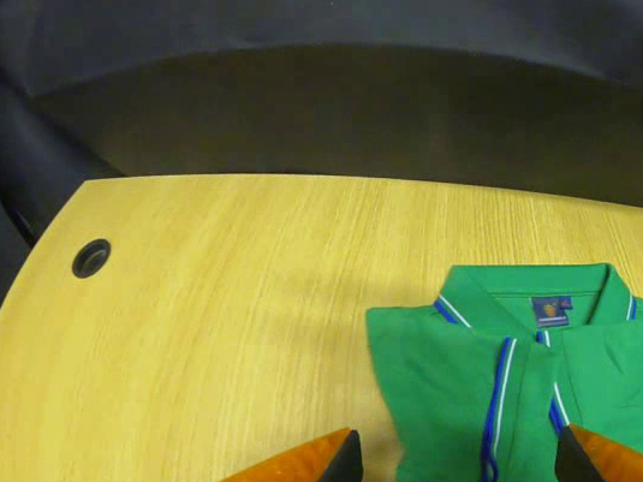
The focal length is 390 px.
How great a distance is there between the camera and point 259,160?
1.310 ft

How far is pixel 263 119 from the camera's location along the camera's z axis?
0.348 meters

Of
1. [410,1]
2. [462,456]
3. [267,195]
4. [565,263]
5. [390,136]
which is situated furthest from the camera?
[267,195]

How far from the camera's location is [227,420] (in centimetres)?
24.0

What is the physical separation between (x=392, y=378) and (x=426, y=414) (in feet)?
0.116

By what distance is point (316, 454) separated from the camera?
120 mm

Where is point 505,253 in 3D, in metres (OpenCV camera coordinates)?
(0.156, 0.010, 0.302)

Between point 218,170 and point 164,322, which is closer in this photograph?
point 164,322

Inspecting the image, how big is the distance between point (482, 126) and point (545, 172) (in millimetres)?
88

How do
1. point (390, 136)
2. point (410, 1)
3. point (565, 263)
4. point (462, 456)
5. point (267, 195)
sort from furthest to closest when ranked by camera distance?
point (267, 195) → point (390, 136) → point (565, 263) → point (410, 1) → point (462, 456)

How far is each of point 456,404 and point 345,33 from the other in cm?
31.1

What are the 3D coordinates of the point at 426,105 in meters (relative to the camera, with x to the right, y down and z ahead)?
(0.076, -0.129, 0.292)

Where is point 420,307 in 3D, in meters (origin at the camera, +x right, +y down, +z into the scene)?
(0.074, 0.057, 0.280)

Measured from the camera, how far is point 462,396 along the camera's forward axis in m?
0.215

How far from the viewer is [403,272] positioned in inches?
12.05

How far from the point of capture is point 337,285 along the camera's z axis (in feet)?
1.008

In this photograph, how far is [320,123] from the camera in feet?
1.110

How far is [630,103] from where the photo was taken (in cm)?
22.0

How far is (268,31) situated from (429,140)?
18.2 centimetres

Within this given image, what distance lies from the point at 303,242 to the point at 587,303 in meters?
0.249

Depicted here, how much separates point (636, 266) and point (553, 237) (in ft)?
0.290

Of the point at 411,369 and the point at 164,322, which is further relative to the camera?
the point at 164,322

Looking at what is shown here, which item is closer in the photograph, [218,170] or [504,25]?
[504,25]
